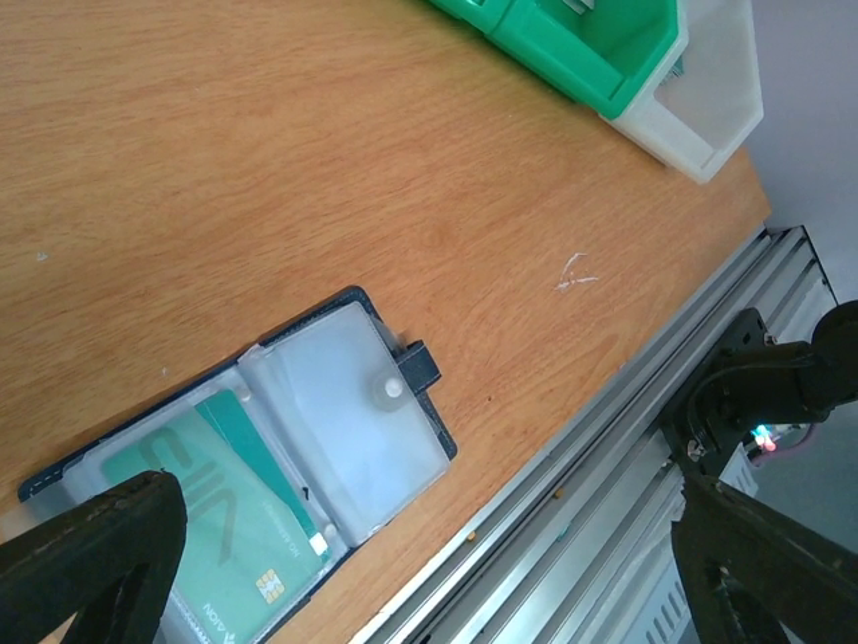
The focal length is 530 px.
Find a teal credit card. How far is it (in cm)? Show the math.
Position in the image: (255, 546)
Opposite edges: (164, 426), (280, 613)
Size in the image = √((280 - 164)² + (613 - 426)²) = 220 px
Actual size ≈ 8.6 cm
Distance = focal length × actual size / size in the image = 530 × 8.6 / 220 = 20.7 cm
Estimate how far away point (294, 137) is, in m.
0.265
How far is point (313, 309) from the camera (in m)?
0.252
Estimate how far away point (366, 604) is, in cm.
23.7
